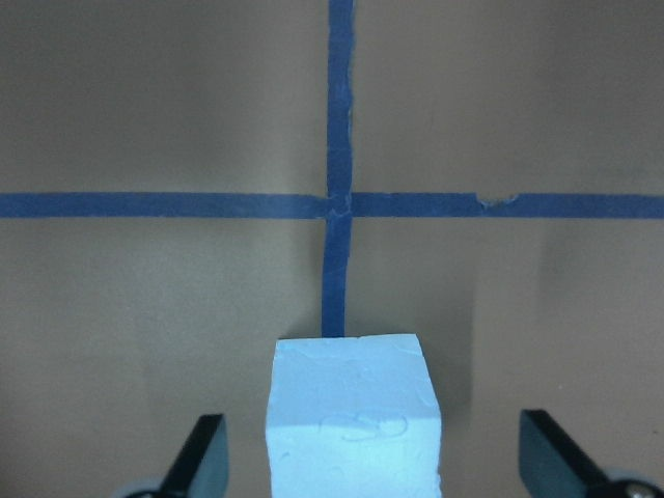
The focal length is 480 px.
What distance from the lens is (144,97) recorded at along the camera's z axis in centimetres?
17.9

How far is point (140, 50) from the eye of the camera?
6.83 inches

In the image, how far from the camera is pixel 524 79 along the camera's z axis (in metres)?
0.18

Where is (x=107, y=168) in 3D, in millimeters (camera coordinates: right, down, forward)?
(-88, -31, 187)

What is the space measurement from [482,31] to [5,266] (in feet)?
0.69

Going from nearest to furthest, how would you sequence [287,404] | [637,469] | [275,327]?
1. [287,404]
2. [275,327]
3. [637,469]

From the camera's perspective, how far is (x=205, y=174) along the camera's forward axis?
0.19 meters

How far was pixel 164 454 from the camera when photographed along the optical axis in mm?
229

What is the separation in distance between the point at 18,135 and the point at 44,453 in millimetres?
150

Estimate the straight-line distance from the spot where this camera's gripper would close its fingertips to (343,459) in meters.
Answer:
0.01

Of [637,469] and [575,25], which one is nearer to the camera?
[575,25]

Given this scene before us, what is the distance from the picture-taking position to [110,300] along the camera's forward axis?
0.20m

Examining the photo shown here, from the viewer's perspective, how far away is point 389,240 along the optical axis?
196 millimetres

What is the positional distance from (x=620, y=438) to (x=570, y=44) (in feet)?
0.59

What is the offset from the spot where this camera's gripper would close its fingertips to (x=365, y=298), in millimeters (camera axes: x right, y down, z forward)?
(2, -37, 44)

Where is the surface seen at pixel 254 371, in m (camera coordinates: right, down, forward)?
(-0.035, 0.055, 0.215)

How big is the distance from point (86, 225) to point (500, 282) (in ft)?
0.56

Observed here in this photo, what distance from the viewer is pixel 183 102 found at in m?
0.18

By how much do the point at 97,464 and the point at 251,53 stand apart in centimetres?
20.1

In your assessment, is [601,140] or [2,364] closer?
[601,140]

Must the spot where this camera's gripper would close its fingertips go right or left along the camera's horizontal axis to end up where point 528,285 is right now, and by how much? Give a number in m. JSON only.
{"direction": "right", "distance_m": 0.069}

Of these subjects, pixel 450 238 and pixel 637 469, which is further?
pixel 637 469

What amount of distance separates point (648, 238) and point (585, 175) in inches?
1.54

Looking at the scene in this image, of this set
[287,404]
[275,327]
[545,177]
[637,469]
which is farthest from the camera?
[637,469]

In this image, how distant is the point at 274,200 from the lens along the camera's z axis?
0.19 m

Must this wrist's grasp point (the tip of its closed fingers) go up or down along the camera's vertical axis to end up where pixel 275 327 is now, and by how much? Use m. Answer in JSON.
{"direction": "up", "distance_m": 0.024}

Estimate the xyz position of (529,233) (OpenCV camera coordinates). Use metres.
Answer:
(0.079, -0.006, 0.195)
